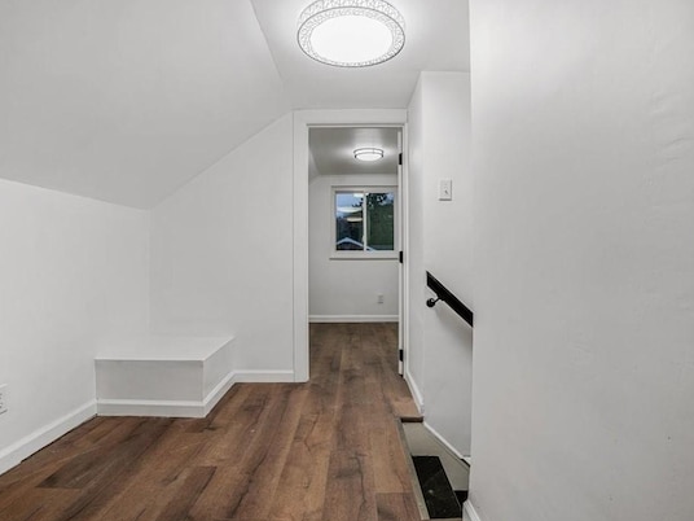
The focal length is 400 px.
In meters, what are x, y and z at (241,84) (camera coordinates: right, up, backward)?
(-0.59, 0.99, -2.22)

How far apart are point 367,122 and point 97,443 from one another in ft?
8.34

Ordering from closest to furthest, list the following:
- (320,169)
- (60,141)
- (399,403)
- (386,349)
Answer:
(60,141) < (399,403) < (386,349) < (320,169)

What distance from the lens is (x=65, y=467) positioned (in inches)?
70.5

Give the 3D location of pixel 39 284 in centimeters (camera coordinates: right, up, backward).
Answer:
(-149, -11, -194)

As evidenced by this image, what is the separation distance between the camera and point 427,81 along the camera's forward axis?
2343 mm

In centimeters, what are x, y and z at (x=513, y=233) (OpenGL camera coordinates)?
(45, 7, -107)

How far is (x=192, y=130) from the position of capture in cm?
233

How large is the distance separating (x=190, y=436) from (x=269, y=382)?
2.86 feet

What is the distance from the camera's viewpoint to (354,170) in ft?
18.2

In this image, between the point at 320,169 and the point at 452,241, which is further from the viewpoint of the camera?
the point at 320,169

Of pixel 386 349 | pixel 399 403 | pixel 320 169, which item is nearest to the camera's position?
pixel 399 403

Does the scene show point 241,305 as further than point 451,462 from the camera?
Yes

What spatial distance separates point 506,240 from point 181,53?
1.57 m

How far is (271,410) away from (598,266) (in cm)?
217

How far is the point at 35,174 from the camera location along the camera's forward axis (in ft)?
5.97

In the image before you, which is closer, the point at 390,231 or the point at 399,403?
the point at 399,403

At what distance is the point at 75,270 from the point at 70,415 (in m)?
0.78

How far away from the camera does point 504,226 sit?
1134 millimetres

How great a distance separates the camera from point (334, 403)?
2545mm

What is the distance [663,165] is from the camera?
1.80 feet

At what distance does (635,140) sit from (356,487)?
156 centimetres

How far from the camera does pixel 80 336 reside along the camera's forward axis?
2244 mm
